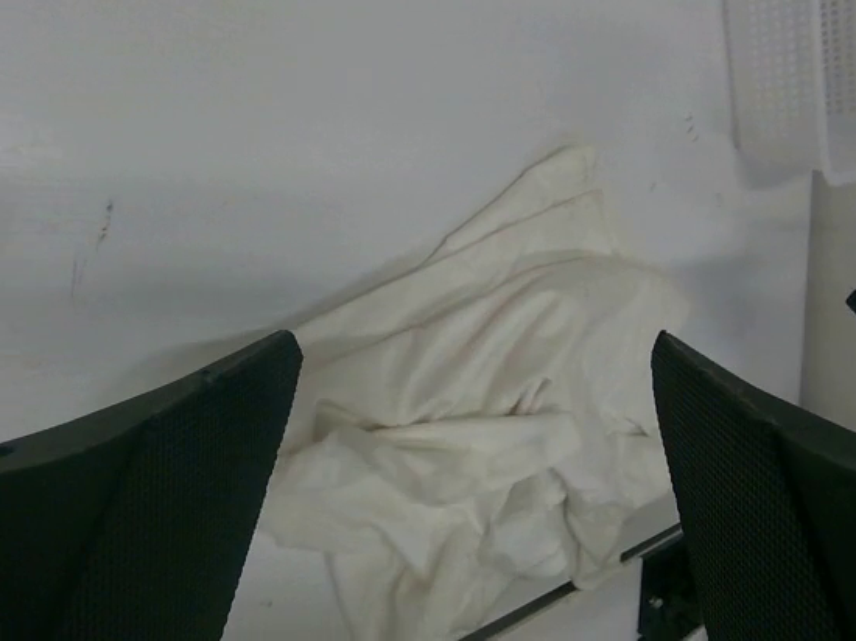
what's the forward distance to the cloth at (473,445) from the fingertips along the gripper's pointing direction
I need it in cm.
7.7 cm forward.
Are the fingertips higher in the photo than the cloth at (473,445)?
Yes.
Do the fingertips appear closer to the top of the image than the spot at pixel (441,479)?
Yes.
